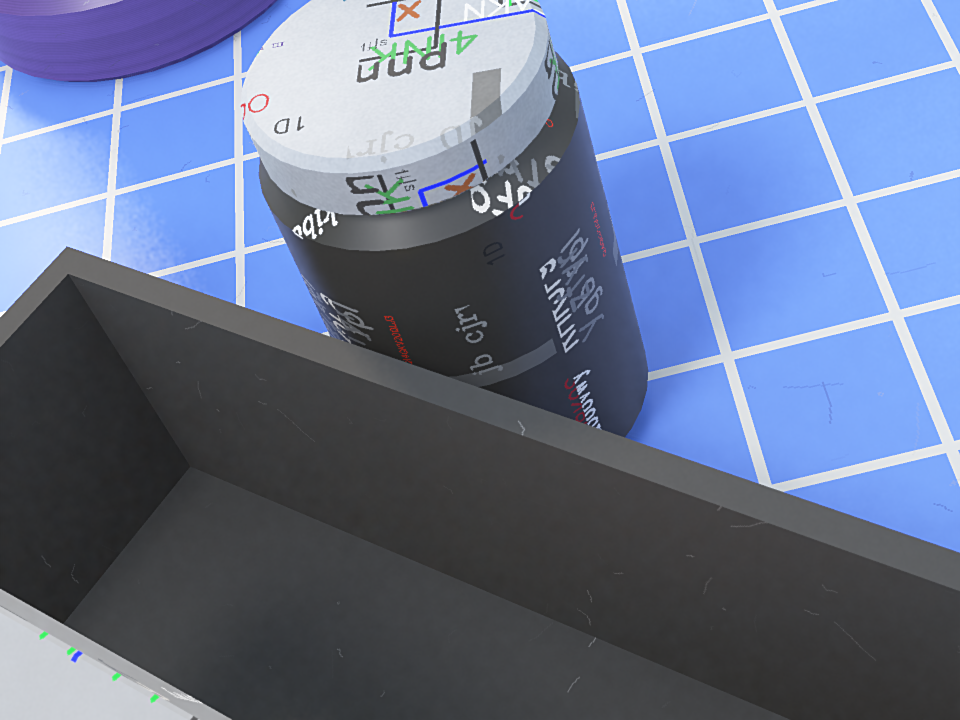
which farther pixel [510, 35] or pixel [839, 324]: Pixel [839, 324].
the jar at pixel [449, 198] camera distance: 29.9 cm.
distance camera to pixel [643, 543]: 29.2 cm.
